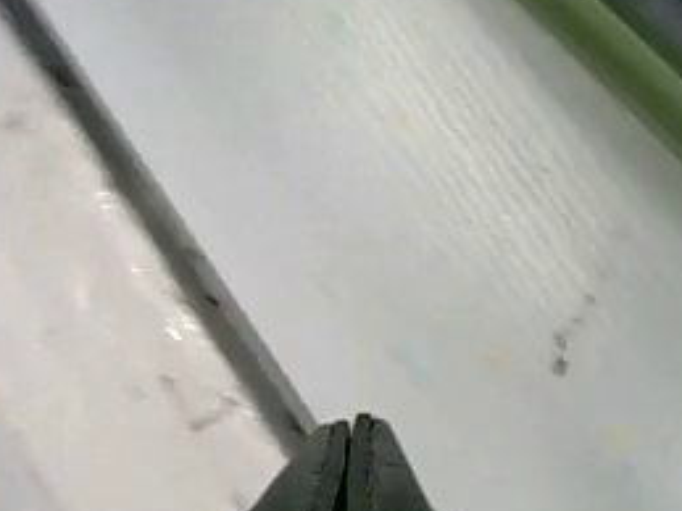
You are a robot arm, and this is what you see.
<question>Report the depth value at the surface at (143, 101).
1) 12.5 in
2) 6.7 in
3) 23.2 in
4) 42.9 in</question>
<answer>1</answer>
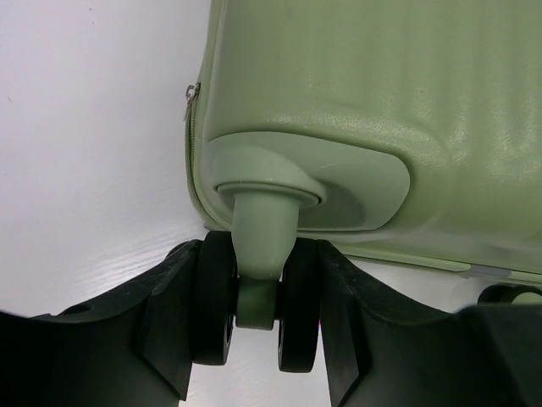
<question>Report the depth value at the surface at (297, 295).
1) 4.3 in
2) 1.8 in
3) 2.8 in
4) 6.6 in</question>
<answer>1</answer>
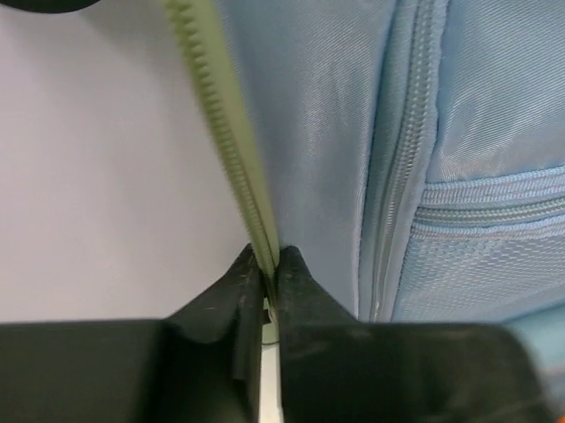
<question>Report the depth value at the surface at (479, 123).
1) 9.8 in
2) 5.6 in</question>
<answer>2</answer>
